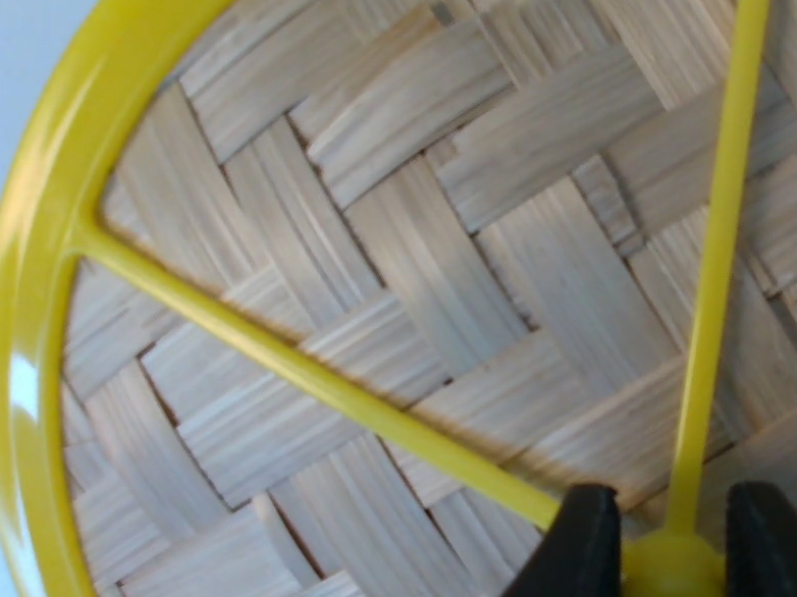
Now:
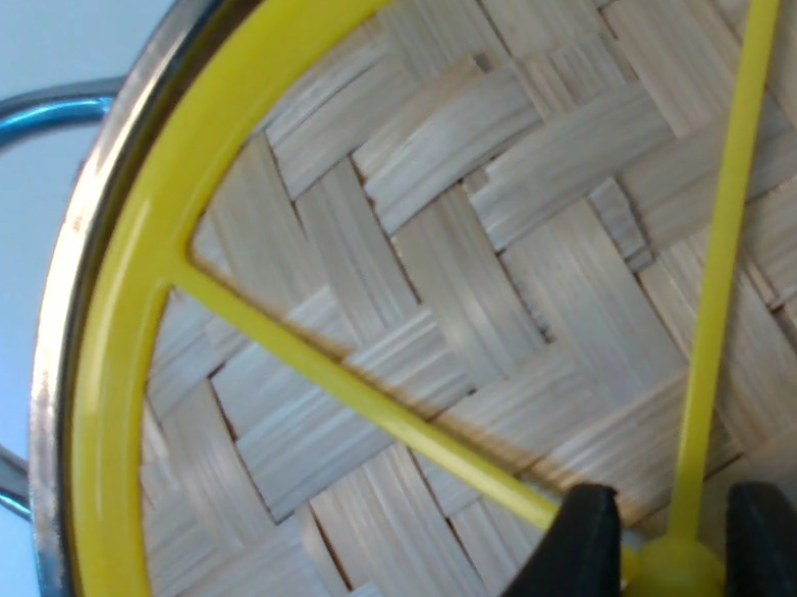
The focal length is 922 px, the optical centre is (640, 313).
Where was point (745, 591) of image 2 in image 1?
on the gripper
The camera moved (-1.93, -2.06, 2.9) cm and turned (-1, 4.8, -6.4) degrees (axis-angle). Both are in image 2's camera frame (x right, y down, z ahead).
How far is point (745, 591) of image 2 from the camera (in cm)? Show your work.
Match in image 1: it moves with the camera, so can't triangulate
Depth ≈ 10.0 cm
